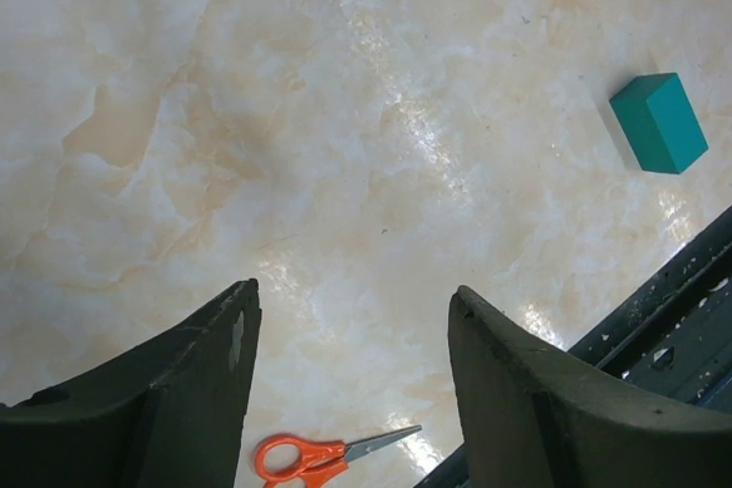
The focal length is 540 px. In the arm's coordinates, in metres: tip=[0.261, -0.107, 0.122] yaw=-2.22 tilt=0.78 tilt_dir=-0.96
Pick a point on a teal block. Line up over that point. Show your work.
Teal block: at (661, 122)
Going straight down, the gripper lands at: (280, 240)
Offset right in the picture ≈ 0.199 m
Offset up in the picture ≈ 0.057 m
Picture right, in the arm's axes = (cos(yaw), sin(yaw)) = (cos(-2.22), sin(-2.22)) = (-0.605, -0.797)
Picture up, in the arm's axes = (-sin(yaw), cos(yaw)) = (0.797, -0.605)
Move = offset right · picture right + offset up · picture up = 0.199 · (-0.605, -0.797) + 0.057 · (0.797, -0.605) = (-0.075, -0.193) m
Target = tip + move = (0.261, -0.107) + (-0.075, -0.193) = (0.186, -0.300) m
Distance to move = √((-0.075)² + (-0.193)²) = 0.207 m
Lined up before the move (within 0.02 m)? 0.207 ≥ 0.02, so no
